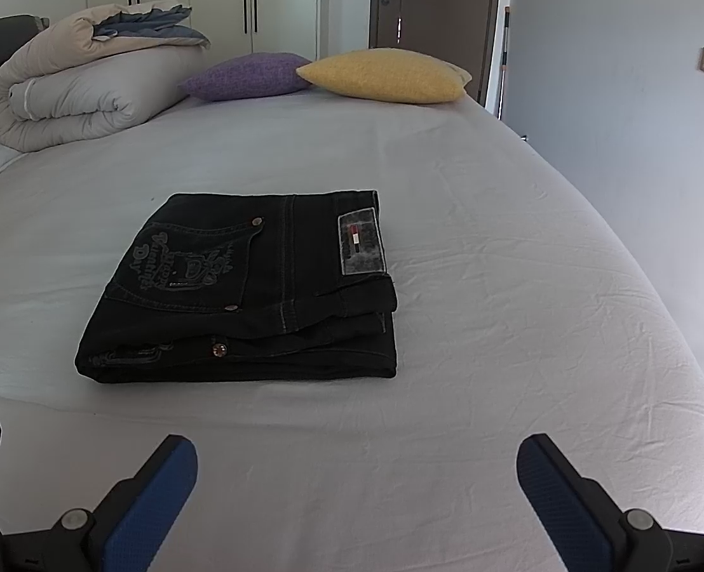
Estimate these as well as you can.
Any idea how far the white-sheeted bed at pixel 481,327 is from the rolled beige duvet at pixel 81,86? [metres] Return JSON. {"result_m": 1.317}
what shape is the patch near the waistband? rectangular
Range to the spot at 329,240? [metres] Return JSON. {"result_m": 0.333}
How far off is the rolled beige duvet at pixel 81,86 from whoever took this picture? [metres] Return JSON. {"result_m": 0.864}
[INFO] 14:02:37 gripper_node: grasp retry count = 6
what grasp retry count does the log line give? The log gives a grasp retry count of 6.
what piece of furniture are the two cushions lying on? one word bed
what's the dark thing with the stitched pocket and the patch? folded black jeans
